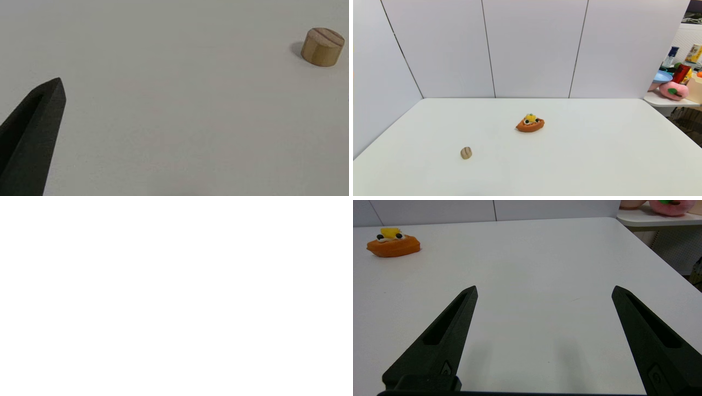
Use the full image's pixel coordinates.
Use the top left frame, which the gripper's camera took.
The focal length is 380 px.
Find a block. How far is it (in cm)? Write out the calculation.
Position in the image: (322, 47)
Endpoints: (304, 39), (339, 54)
Apparent size = sqrt((339 - 304)**2 + (54 - 39)**2) = 38 px
Physical size ~ 3.2 cm
Distance = focal length * physical size / apparent size = 380 * 3.2 / 38 = 32.0 cm
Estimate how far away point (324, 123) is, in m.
0.274
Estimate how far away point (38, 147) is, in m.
0.097
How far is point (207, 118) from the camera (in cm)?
26.8
